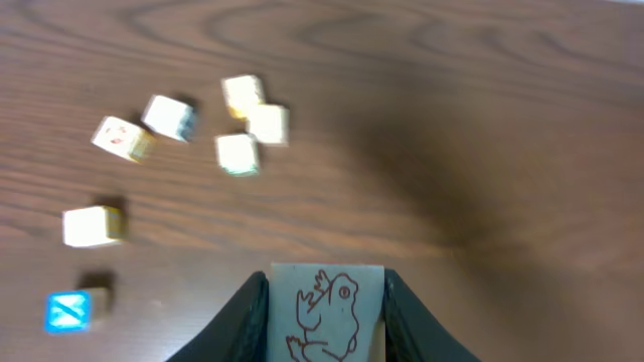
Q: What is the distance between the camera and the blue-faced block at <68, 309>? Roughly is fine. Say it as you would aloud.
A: twenty-seven centimetres
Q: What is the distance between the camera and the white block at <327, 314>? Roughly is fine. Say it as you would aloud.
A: eight centimetres
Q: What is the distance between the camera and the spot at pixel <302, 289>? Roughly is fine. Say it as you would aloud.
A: eight centimetres
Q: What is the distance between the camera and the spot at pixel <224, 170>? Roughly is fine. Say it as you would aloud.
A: thirty-two centimetres
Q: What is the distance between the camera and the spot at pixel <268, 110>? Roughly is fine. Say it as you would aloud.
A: thirty-two centimetres
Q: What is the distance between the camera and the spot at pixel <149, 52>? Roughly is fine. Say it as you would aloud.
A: thirty-six centimetres
